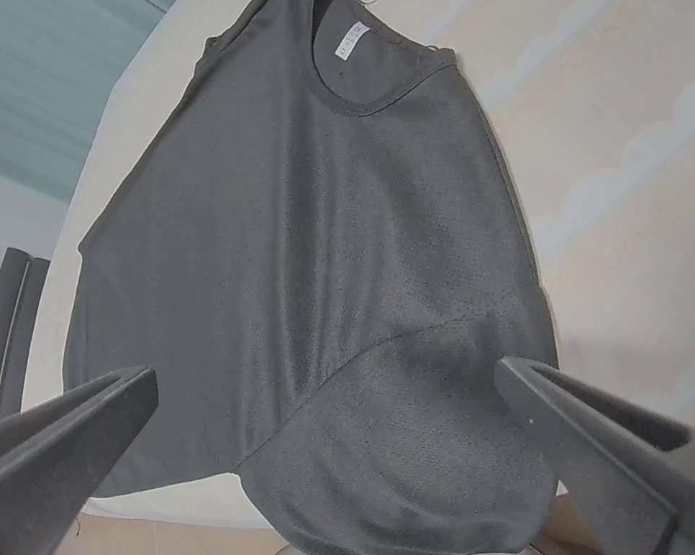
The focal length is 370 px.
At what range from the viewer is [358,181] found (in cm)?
21.0

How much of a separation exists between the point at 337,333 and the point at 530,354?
3.73 inches

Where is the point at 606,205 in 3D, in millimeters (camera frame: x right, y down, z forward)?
(100, -23, 127)

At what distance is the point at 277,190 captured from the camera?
256 millimetres

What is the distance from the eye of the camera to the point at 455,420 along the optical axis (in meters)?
0.145

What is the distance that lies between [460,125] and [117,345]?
0.418 m

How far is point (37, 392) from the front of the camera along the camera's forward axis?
63.4 cm

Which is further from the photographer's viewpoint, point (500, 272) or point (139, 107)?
point (139, 107)

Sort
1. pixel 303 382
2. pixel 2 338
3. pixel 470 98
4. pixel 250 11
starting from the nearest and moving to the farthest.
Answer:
pixel 470 98 < pixel 303 382 < pixel 250 11 < pixel 2 338

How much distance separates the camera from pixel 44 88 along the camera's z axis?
57.72 inches

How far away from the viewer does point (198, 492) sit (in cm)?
25.0

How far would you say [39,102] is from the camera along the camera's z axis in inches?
60.28

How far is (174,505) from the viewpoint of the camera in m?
0.270

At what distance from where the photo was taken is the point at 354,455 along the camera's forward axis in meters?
0.172

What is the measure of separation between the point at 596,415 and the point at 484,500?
86 mm

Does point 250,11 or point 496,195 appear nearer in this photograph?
point 496,195

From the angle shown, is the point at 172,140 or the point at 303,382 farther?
the point at 172,140

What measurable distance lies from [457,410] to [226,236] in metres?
0.217

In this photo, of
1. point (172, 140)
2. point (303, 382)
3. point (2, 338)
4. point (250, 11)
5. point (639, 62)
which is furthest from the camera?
point (2, 338)

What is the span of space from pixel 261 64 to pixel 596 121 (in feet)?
1.021

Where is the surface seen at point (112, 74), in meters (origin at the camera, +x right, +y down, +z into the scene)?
(-1.232, -1.003, 1.510)

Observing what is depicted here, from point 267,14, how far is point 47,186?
107.60 inches

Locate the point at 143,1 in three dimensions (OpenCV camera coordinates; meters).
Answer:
(-0.922, -1.196, 1.213)
